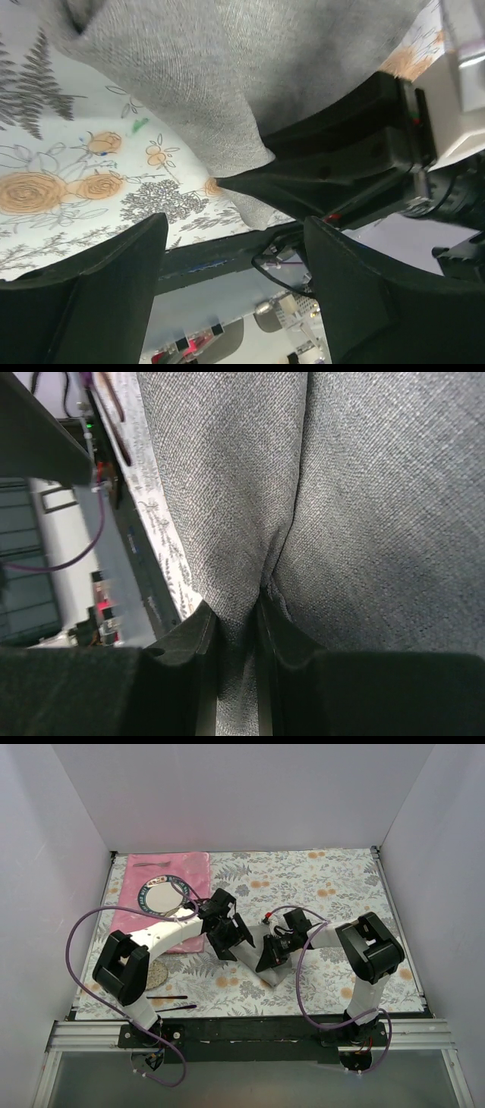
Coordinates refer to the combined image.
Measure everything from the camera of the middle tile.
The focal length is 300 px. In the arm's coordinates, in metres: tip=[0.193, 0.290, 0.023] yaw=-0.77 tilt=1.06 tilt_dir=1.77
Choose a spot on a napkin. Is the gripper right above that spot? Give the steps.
Napkin: at (239, 618)
Going straight down, the gripper lands at: (261, 588)
Gap right in the picture ≈ 0.034 m (measured parallel to the ground, though from here the point appears left of the landing spot)
Gap up in the picture ≈ 0.012 m (measured parallel to the ground, though from here the point appears below the landing spot)
Picture right, in the arm's axes = (cos(yaw), sin(yaw)) = (cos(-0.77), sin(-0.77)) = (0.718, -0.696)
Picture up, in the arm's axes = (-sin(yaw), cos(yaw)) = (0.696, 0.718)
Move = gap right * picture right + gap up * picture up = 0.034 * (0.718, -0.696) + 0.012 * (0.696, 0.718) = (0.033, -0.015) m
Goal = tip + move = (0.193, 0.290) + (0.033, -0.015) = (0.226, 0.275) m
Distance to move = sqrt(0.033^2 + (-0.015)^2) = 0.036 m
Lined up (within 0.02 m)? 0.036 >= 0.02, so no
